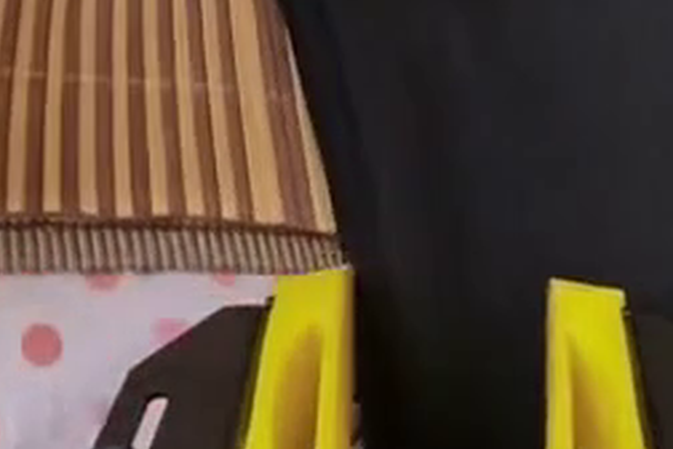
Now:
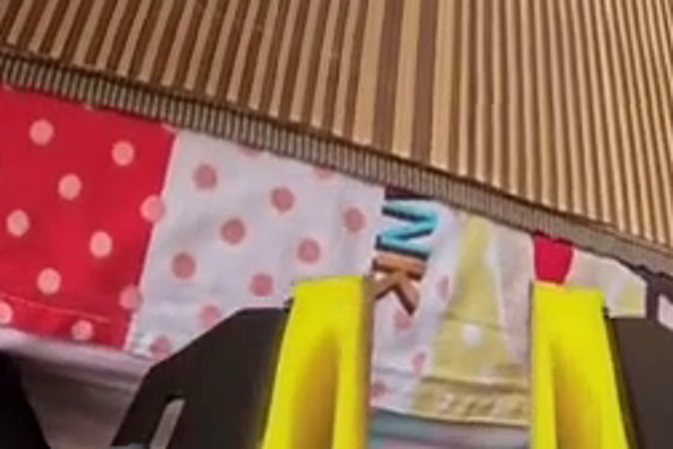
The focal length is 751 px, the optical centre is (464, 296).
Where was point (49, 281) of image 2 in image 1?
out of view
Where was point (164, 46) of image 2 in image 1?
out of view
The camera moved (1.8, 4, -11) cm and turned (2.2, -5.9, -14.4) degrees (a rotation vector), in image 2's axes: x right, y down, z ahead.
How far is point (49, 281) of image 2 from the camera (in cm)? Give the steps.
Match in image 1: out of view, so can't triangulate
Depth by eye: about 25.1 cm
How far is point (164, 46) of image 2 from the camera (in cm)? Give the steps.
Match in image 1: out of view, so can't triangulate
Depth by eye: about 27.5 cm
